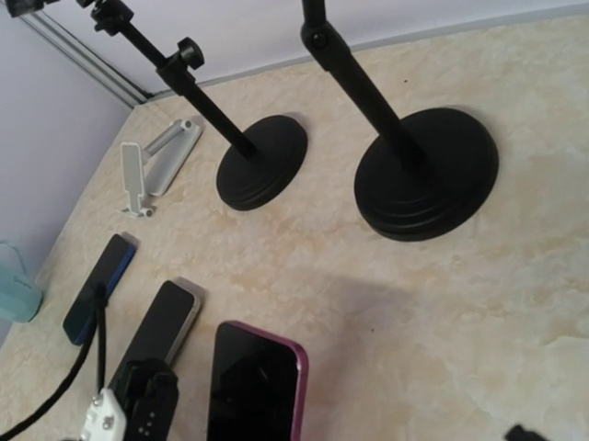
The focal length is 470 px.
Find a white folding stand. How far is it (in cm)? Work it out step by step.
Position in the image: (180, 137)
Edge pixels: (121, 144), (174, 176)
Size in pixels = √((174 - 121)² + (176 - 144)²) = 62 px
True size ≈ 8.3 cm
Distance from the camera = focal length × true size / size in pixels = 470 × 8.3 / 62 = 62.9 cm
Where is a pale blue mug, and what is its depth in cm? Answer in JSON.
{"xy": [21, 296], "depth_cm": 65.3}
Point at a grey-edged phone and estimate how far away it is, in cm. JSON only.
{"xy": [170, 316], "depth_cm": 43.7}
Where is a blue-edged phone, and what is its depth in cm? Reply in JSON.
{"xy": [113, 262], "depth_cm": 56.9}
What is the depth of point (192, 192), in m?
0.552
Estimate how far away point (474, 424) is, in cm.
23.7
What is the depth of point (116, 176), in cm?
73.7
